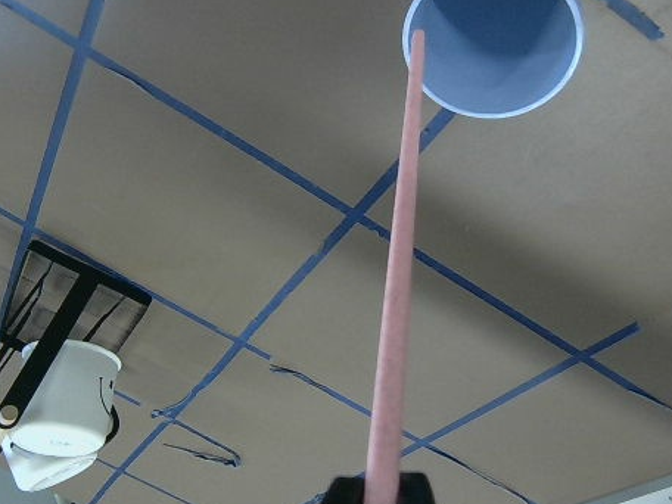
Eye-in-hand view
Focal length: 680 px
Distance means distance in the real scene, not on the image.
The Euclidean distance from the spot at (205, 176) to the spot at (498, 354) measures 12.1 inches.
The spot at (102, 500) appears at a camera distance of 46.0 inches.
When the spot at (205, 176) and the spot at (467, 407) are compared by camera distance, the farther is the spot at (467, 407).
The spot at (498, 354) sits 24.6 inches from the camera.
The actual distance between the spot at (102, 500) and the spot at (432, 149) is close to 38.3 inches.
Of the spot at (503, 27) and the spot at (96, 283), the one sitting further away is the spot at (96, 283).
The camera sees the spot at (432, 149) at a depth of 19.0 inches.
In the real scene, the spot at (503, 27) and the spot at (96, 283) are separated by 18.8 inches, point to point.
